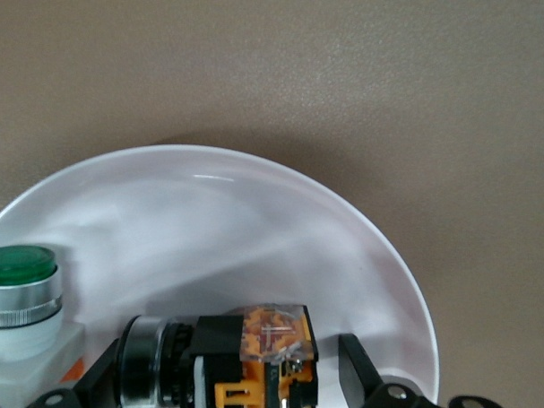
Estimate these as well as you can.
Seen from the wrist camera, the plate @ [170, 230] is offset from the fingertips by 0.023 m to the left.
